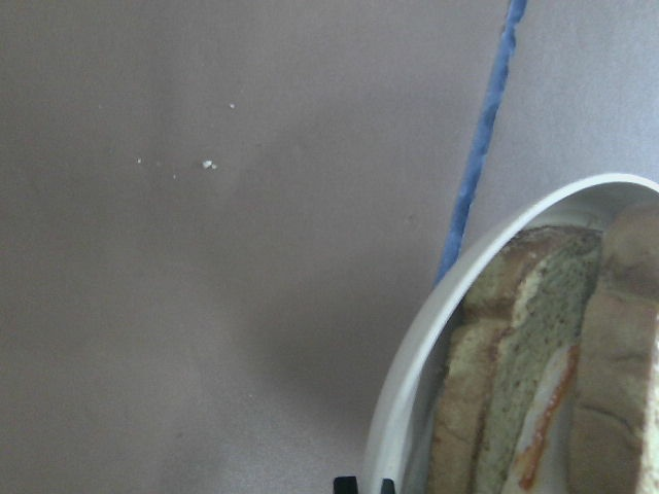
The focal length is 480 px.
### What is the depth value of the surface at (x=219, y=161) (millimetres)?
212 mm, roughly.

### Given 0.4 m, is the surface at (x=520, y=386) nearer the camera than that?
Yes

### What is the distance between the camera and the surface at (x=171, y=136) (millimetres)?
Maybe 204 mm.

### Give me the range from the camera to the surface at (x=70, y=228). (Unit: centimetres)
The depth is 19.5 cm.

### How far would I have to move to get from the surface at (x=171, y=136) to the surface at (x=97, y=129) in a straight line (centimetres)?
Approximately 2.9 cm.

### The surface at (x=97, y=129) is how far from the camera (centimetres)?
I'd say 19.3 cm.

